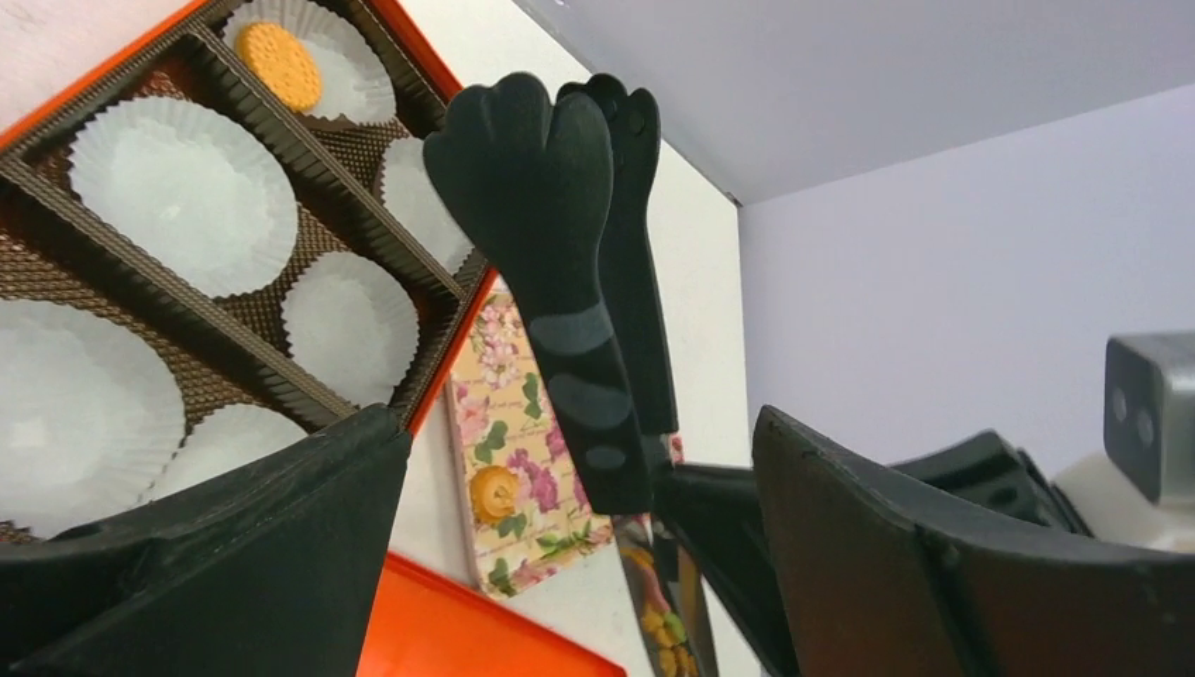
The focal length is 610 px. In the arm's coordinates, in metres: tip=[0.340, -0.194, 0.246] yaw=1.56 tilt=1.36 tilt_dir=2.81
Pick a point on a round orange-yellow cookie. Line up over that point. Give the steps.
Round orange-yellow cookie: at (271, 50)
Going straight down, the gripper lands at: (180, 464)
Gap right in the image ≈ -0.002 m
Gap up in the image ≈ 0.219 m
Image right, in the arm's axes = (cos(yaw), sin(yaw)) = (cos(1.56), sin(1.56)) = (0.011, 1.000)
Image up, in the arm's axes = (-sin(yaw), cos(yaw)) = (-1.000, 0.011)
Move = gap right × image right + gap up × image up = -0.002 × (0.011, 1.000) + 0.219 × (-1.000, 0.011) = (-0.219, 0.000) m
New position = tip + move = (0.340, -0.194) + (-0.219, 0.000) = (0.121, -0.194) m
Distance to move = √((-0.219)² + 0.000²) = 0.219 m
Lined up to begin with (within 0.02 m)? 0.219 ≥ 0.02, so no
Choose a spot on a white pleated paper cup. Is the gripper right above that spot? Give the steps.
White pleated paper cup: at (176, 175)
Going straight down, the gripper lands at: (180, 464)
Gap right in the image ≈ -0.027 m
Gap up in the image ≈ 0.134 m
Image right, in the arm's axes = (cos(yaw), sin(yaw)) = (cos(1.56), sin(1.56)) = (0.011, 1.000)
Image up, in the arm's axes = (-sin(yaw), cos(yaw)) = (-1.000, 0.011)
Move = gap right × image right + gap up × image up = -0.027 × (0.011, 1.000) + 0.134 × (-1.000, 0.011) = (-0.134, -0.026) m
New position = tip + move = (0.340, -0.194) + (-0.134, -0.026) = (0.206, -0.220) m
Distance to move = √((-0.134)² + (-0.026)²) = 0.136 m
Lined up (within 0.02 m)? 0.136 ≥ 0.02, so no
